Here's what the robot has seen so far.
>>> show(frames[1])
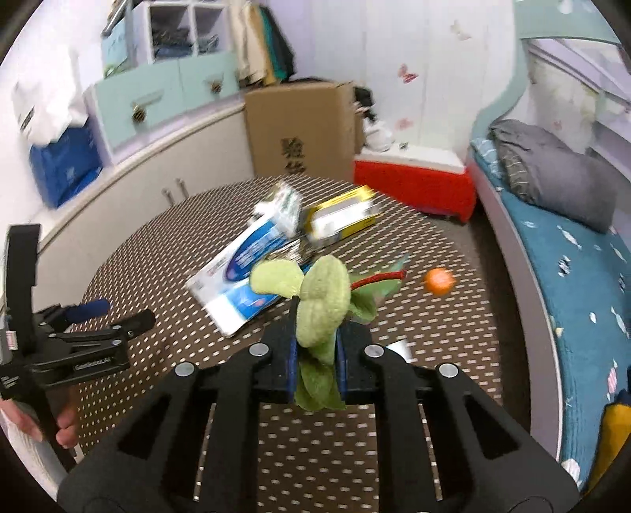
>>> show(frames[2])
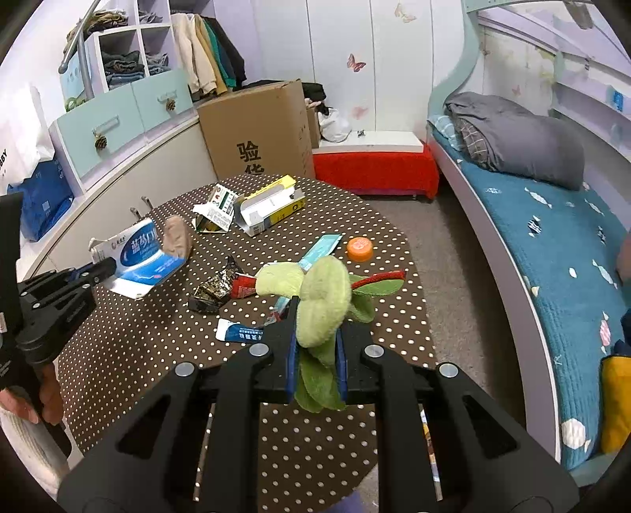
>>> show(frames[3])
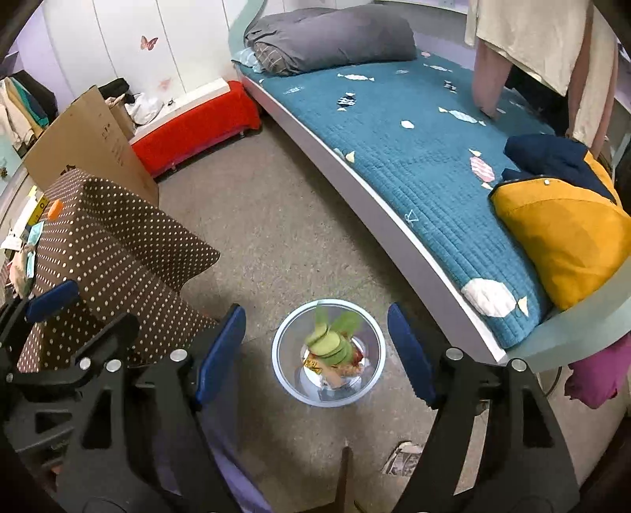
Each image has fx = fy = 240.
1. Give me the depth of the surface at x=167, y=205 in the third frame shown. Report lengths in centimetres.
118.1
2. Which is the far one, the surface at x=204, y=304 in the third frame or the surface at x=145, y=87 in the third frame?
surface at x=145, y=87 in the third frame
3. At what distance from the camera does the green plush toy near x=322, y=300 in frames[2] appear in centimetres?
9.1
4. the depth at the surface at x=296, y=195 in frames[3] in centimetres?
108.7
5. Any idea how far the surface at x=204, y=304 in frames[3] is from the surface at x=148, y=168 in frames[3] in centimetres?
98.0
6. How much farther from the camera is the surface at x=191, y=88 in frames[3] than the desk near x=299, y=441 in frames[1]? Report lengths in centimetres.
109.6
